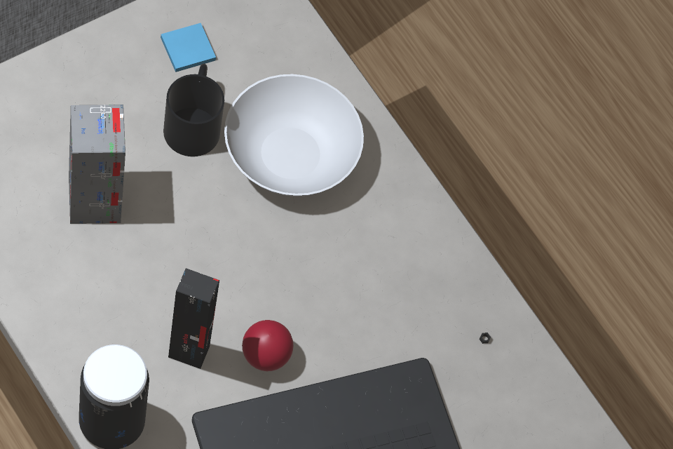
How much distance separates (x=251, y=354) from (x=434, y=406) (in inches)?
9.84

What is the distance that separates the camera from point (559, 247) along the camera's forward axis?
4.208m

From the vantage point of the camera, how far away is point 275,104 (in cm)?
334.9

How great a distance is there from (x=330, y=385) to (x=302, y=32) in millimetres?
549

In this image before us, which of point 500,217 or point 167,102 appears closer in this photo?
point 167,102

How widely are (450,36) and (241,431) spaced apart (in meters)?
1.435

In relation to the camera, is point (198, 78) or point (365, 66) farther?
point (365, 66)

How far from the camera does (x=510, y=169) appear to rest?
4271mm

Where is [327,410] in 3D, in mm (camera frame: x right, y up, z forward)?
(-11, -240, 3153)

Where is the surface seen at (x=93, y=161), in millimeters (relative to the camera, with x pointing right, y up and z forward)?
(-309, 81, 3106)

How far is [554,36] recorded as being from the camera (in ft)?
14.473

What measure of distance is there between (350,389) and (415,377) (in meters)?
0.088

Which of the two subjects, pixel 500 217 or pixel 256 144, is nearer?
pixel 256 144

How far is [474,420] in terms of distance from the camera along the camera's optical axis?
3.183 m

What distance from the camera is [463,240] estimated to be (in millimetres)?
3306

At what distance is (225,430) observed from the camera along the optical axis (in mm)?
3124

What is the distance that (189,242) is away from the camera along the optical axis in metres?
3.259
